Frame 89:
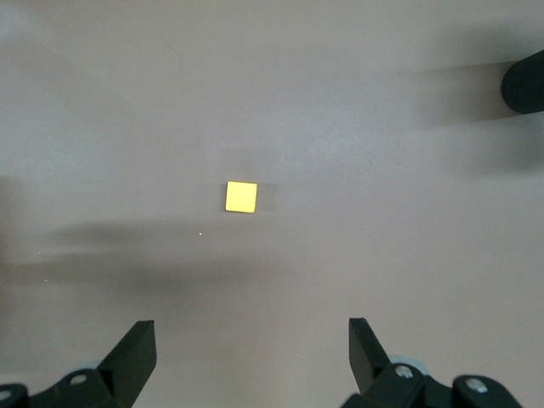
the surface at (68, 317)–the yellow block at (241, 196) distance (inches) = 16.9
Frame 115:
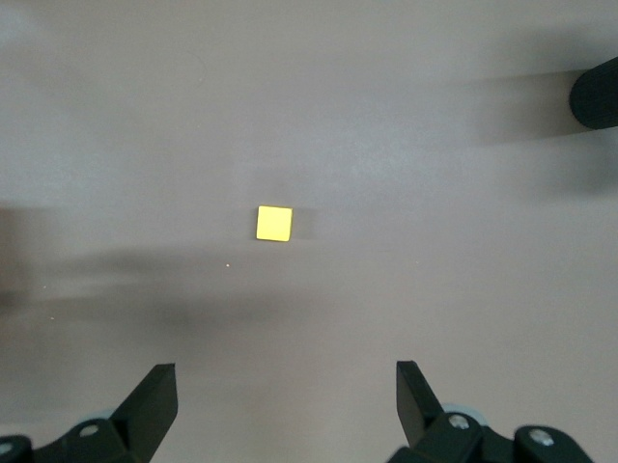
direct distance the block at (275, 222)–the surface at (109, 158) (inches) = 11.8
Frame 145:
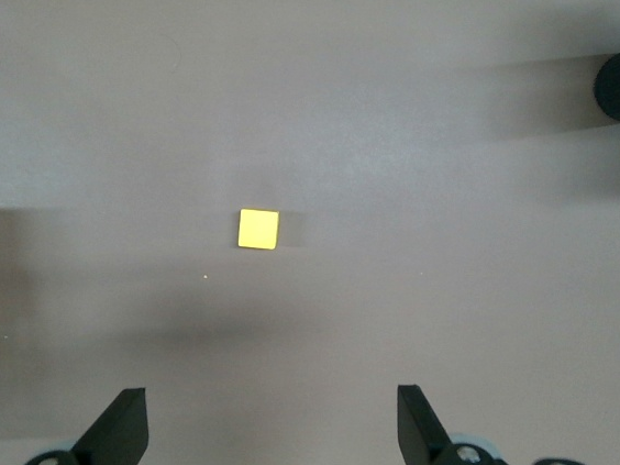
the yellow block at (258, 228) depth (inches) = 21.4
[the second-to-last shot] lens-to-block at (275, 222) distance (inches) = 21.5
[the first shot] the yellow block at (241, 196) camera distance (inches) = 21.5
